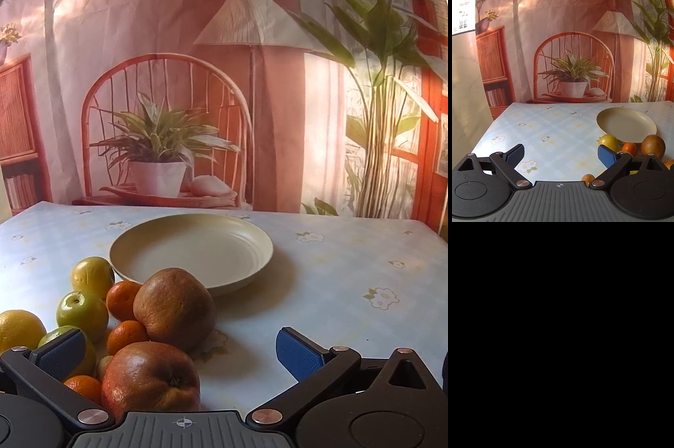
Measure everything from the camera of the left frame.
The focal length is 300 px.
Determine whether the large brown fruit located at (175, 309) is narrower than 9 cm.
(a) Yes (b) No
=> a
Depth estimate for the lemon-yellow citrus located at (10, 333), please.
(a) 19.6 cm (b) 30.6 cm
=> a
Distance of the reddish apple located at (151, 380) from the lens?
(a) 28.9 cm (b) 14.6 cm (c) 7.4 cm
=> b
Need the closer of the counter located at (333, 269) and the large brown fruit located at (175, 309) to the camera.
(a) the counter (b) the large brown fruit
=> b
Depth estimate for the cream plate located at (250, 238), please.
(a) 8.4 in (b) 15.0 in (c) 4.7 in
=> b
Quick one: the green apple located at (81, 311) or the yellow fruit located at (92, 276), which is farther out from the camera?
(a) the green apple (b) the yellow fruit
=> b
